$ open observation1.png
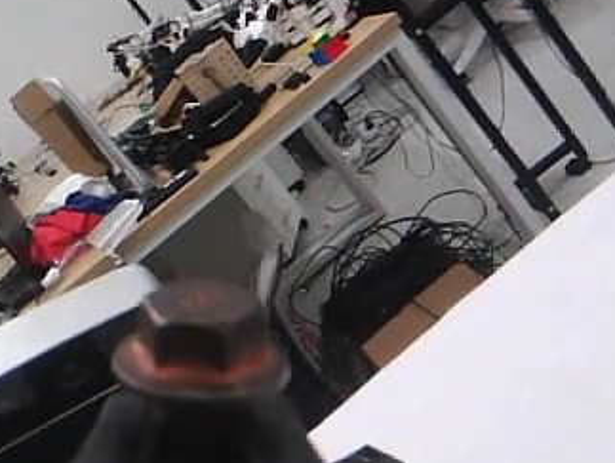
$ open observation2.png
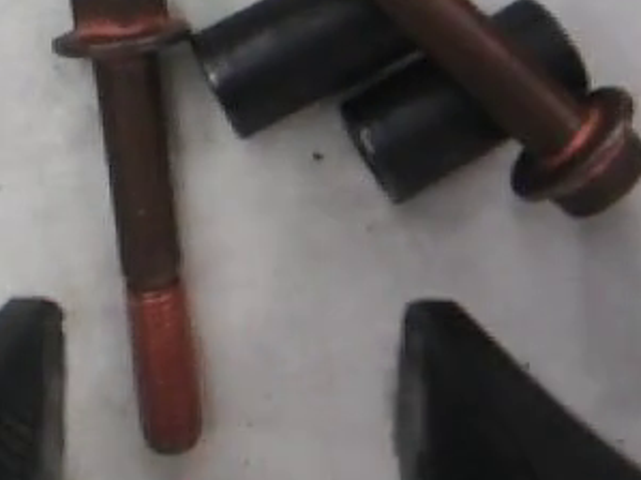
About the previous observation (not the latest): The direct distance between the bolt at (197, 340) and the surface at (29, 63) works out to 13.1 feet.
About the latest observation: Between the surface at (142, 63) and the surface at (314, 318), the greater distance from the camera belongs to the surface at (314, 318).
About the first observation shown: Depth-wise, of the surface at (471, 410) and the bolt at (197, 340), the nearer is the bolt at (197, 340).
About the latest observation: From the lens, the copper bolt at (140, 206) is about 0.5 feet away.
